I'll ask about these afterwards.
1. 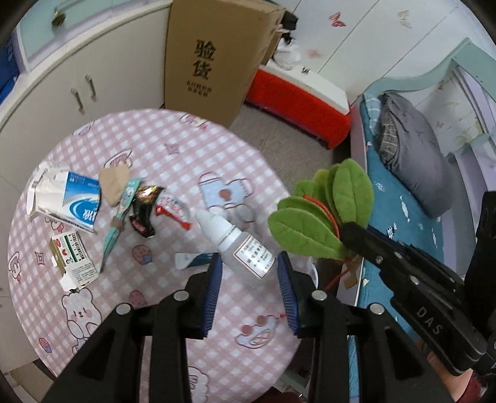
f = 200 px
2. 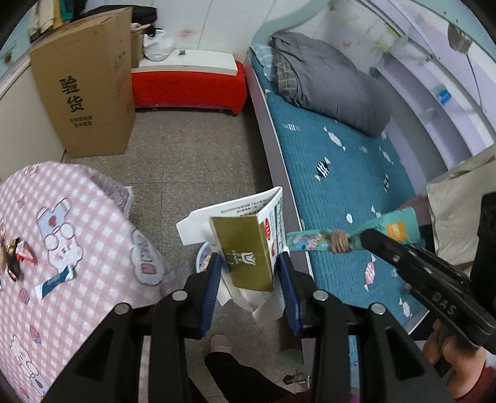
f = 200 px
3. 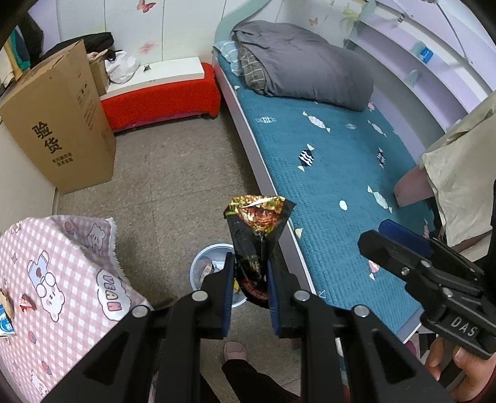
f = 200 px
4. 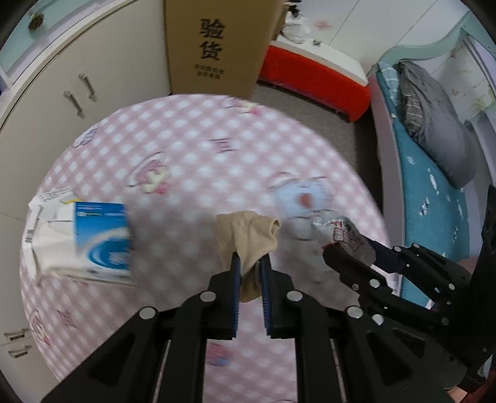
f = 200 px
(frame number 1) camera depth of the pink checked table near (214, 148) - 33 centimetres.
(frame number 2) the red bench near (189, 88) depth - 108 centimetres.
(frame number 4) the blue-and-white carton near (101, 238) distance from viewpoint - 14 centimetres.
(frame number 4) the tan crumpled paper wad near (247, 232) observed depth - 12 centimetres.
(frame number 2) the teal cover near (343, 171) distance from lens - 89 centimetres.
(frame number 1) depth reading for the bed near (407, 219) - 91 centimetres.
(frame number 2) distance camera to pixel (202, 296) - 8 centimetres.
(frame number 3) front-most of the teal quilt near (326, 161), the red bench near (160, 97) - The teal quilt.
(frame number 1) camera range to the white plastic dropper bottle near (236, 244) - 11 centimetres.
